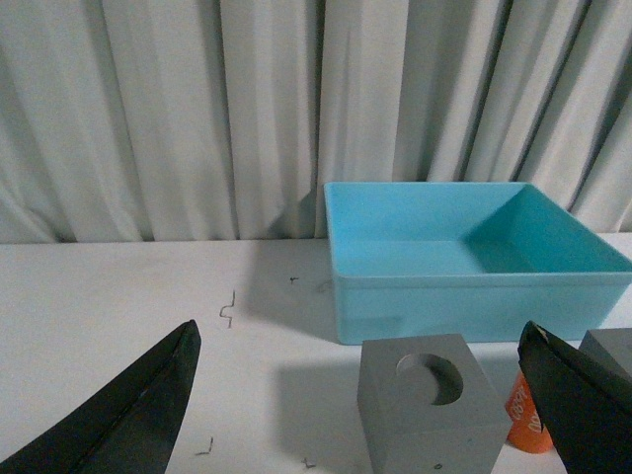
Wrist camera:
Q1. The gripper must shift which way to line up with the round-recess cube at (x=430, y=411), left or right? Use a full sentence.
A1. Relative to my fingers, the round-recess cube at (x=430, y=411) is on my right.

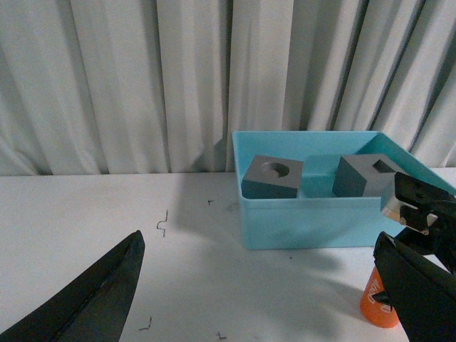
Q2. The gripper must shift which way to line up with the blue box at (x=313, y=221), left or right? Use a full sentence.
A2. Relative to my fingers, the blue box at (x=313, y=221) is on my right.

